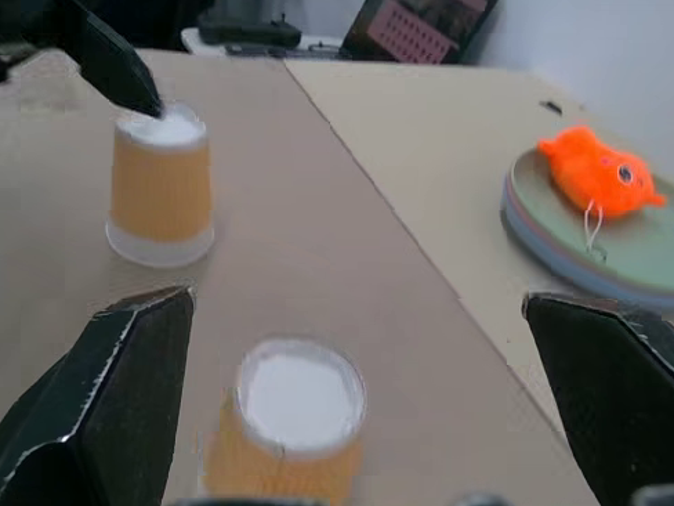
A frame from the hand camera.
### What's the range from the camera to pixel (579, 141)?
50.4 cm

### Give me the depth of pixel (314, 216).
43.9 cm

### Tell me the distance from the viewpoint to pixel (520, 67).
85.4 cm

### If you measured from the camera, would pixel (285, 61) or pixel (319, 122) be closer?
pixel (319, 122)

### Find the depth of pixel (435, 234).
45.5 cm

